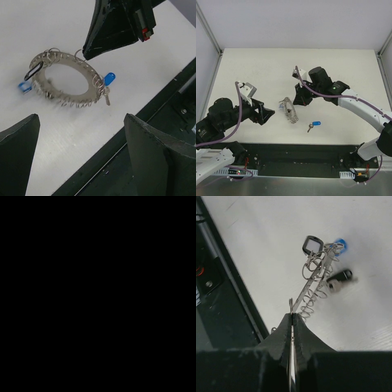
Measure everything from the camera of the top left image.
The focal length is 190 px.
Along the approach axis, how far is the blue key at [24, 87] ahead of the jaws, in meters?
0.204
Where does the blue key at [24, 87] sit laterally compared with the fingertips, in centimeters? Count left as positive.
13.7
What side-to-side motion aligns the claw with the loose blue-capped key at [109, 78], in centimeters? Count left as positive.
-6.6
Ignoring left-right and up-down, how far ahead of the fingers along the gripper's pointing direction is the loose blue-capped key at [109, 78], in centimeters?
26.6
